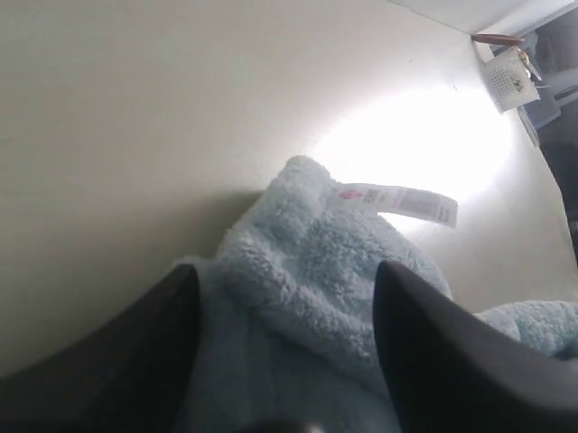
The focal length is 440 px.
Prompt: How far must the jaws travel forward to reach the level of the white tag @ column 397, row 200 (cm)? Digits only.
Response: 5.2

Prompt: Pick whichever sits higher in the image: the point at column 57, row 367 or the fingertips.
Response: the fingertips

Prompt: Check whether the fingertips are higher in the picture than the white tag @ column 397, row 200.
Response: no

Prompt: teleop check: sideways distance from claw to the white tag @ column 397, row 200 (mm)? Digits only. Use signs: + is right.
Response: 39

